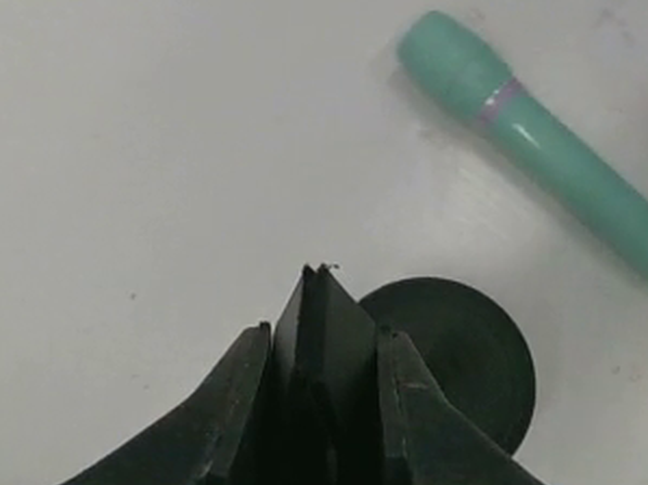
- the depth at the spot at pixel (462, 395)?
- around 42.7cm
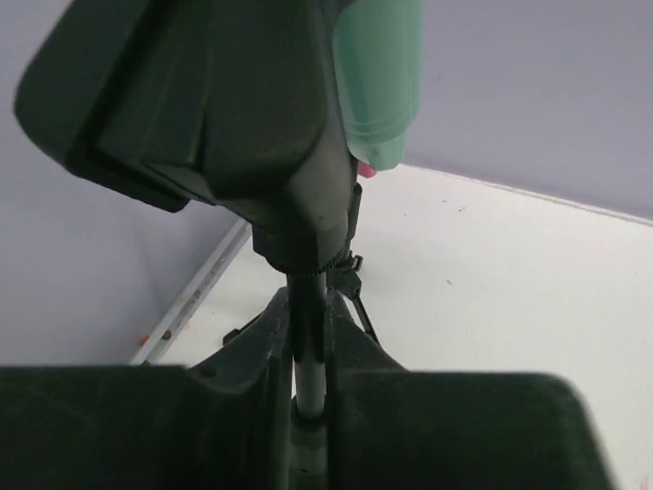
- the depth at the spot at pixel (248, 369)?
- around 7.8cm
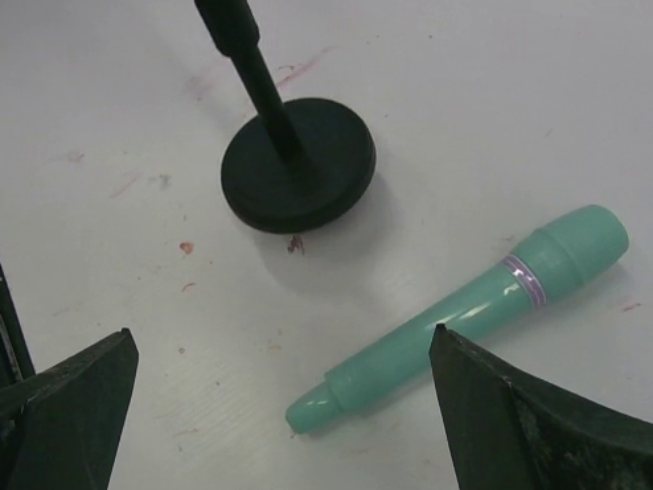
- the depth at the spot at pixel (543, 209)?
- around 37.0cm
